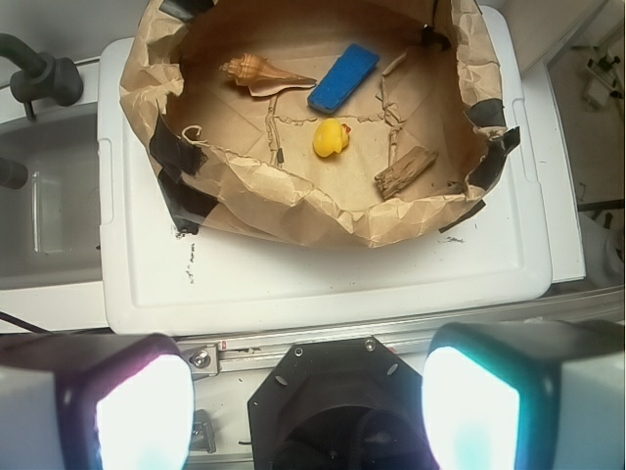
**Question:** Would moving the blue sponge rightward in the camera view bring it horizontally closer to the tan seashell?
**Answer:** no

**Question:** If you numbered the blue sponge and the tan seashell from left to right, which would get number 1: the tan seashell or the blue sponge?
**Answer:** the tan seashell

